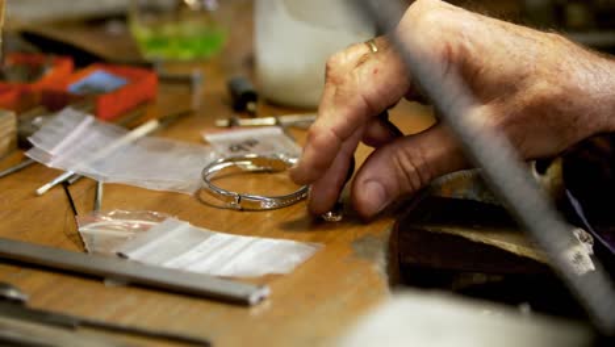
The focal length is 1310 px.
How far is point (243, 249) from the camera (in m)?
0.680
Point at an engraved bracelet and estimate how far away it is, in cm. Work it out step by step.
Location: (251, 167)
Endpoints: (203, 178), (306, 185)
Apparent size = sqrt((306 - 203)**2 + (185 - 178)**2) = 103 px
True size ~ 6.2 cm
Depth = focal length * true size / apparent size = 1310 * 6.2 / 103 = 78.9 cm
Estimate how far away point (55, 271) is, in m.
0.661
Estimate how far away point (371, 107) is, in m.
0.709
